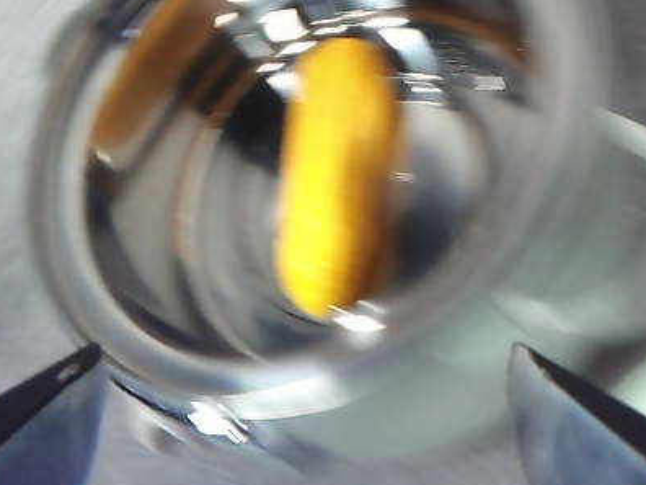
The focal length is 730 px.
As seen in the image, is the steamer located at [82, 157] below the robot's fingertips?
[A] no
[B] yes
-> A
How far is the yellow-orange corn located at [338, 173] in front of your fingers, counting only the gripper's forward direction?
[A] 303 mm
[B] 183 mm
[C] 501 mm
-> B
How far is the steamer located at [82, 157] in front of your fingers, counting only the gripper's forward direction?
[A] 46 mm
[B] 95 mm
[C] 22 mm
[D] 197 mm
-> D
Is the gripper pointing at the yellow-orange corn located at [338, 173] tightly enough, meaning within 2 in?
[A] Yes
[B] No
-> A
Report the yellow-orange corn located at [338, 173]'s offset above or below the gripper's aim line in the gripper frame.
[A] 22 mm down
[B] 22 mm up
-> A
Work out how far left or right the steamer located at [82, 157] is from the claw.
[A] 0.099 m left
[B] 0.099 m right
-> A
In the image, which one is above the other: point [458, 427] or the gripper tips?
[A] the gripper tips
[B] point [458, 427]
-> A
